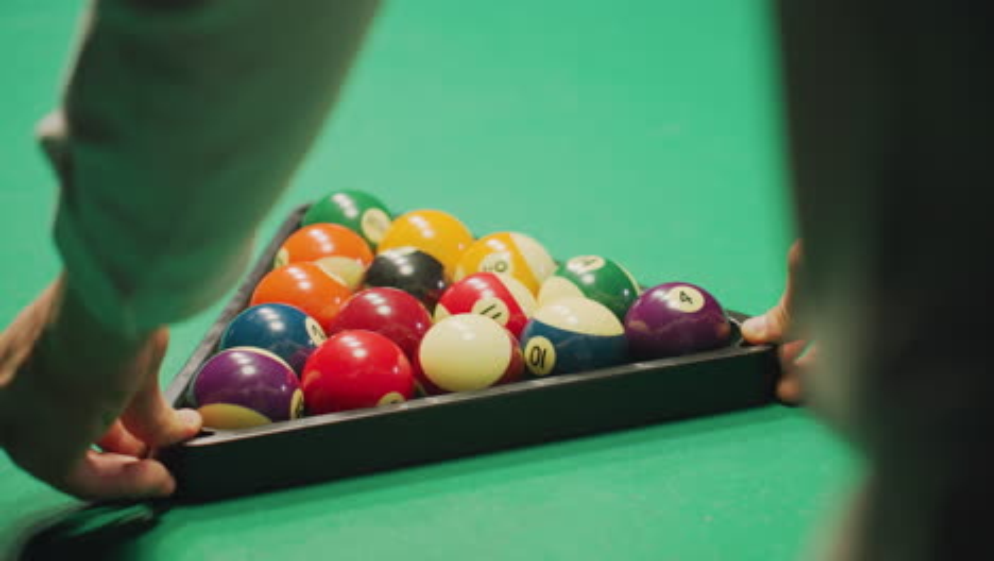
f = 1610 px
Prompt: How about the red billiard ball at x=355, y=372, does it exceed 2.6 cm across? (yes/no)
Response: Yes

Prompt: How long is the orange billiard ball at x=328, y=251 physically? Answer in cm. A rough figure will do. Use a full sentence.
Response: The overall length of the orange billiard ball at x=328, y=251 works out to 5 cm.

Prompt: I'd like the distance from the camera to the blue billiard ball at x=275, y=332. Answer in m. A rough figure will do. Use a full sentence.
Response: Looking through the camera, the blue billiard ball at x=275, y=332 is about 0.85 m away.

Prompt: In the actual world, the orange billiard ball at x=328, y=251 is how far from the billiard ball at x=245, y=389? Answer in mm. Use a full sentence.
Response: A string stretched from the orange billiard ball at x=328, y=251 to the billiard ball at x=245, y=389 would measure 189 mm.

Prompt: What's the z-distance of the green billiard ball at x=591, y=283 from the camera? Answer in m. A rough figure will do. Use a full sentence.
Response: The distance from the camera to the green billiard ball at x=591, y=283 is 0.91 m.

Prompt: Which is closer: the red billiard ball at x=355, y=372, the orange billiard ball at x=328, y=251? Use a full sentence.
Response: Weighing the red billiard ball at x=355, y=372 against the orange billiard ball at x=328, y=251 for camera distance, the nearer is the red billiard ball.

